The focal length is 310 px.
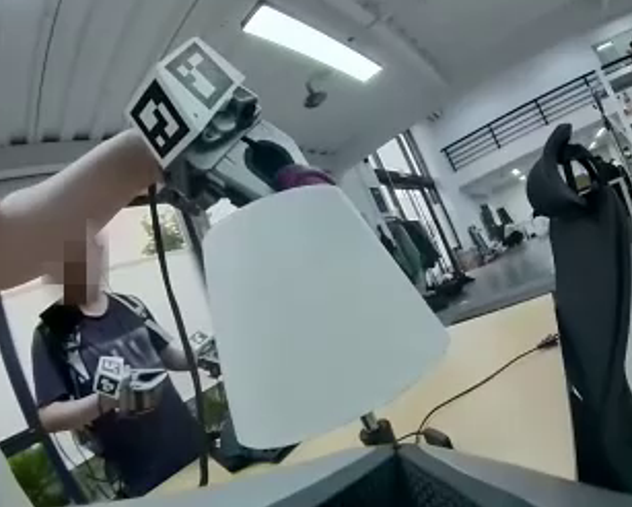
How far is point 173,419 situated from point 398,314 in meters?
0.931

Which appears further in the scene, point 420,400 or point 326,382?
point 420,400

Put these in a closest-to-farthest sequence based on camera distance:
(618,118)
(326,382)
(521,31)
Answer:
(326,382)
(618,118)
(521,31)

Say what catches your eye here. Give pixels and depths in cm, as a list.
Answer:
- shade (299, 316): 19.9 cm

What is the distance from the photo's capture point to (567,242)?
1.752 ft

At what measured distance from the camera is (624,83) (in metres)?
1.695

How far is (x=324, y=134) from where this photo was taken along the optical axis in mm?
3786

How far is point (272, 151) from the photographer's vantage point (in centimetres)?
32.7

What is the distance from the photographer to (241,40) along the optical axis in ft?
6.736

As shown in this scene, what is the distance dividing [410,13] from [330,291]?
288.3cm

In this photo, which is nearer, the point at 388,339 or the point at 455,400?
the point at 388,339

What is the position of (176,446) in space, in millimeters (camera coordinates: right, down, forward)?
(-447, 551, 824)

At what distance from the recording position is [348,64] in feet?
6.973

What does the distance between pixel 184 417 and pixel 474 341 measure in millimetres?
909

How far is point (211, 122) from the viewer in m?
0.285

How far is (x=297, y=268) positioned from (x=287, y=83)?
290.3 centimetres

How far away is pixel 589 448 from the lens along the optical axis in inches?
13.32

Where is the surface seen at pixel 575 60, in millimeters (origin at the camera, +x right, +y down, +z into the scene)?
(4031, -3450, 3640)
